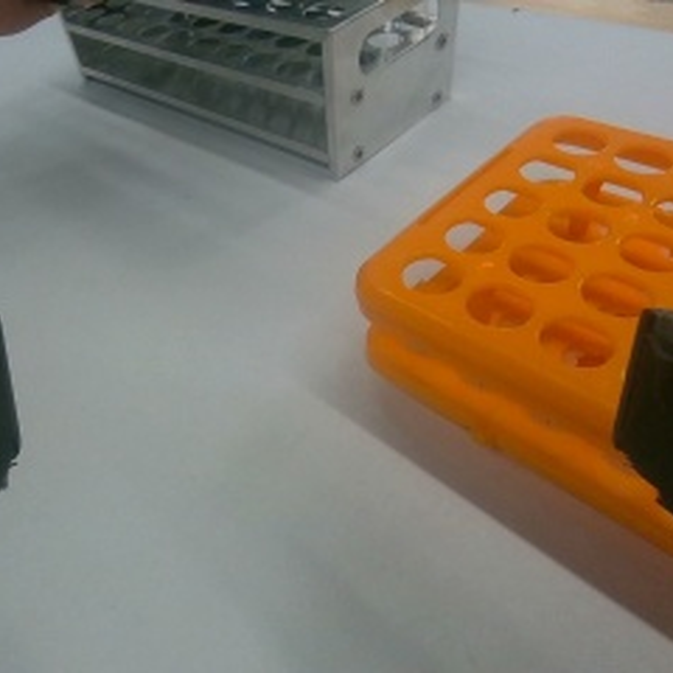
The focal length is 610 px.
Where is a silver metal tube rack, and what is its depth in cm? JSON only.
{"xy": [267, 71], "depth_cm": 30.8}
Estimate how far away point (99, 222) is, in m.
0.31
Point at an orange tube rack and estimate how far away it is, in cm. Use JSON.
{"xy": [590, 279], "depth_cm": 17.2}
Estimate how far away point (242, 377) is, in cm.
22.8
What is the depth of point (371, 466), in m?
0.20
